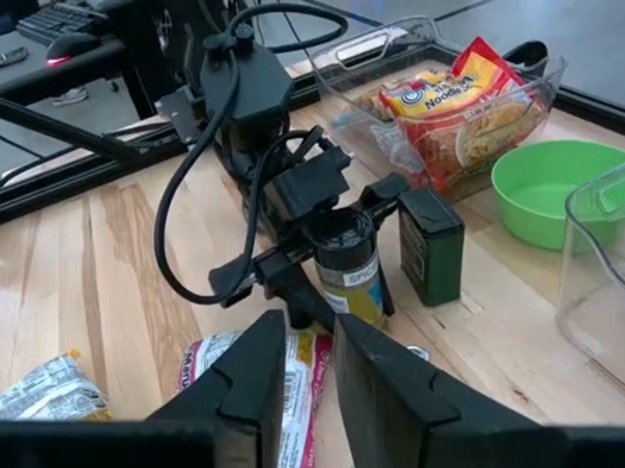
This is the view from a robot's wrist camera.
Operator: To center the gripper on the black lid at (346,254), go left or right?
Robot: right
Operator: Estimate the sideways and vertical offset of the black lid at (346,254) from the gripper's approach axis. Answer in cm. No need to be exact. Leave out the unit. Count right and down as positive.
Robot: 4, 5
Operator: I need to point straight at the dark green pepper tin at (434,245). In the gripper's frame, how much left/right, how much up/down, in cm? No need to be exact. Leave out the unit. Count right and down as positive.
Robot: 11, 5
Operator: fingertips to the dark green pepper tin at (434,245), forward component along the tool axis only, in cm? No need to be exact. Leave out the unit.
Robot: 21
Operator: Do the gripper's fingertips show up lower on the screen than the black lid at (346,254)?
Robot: yes
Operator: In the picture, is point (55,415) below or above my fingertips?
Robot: below
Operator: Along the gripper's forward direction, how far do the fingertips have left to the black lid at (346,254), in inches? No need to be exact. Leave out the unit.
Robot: 7
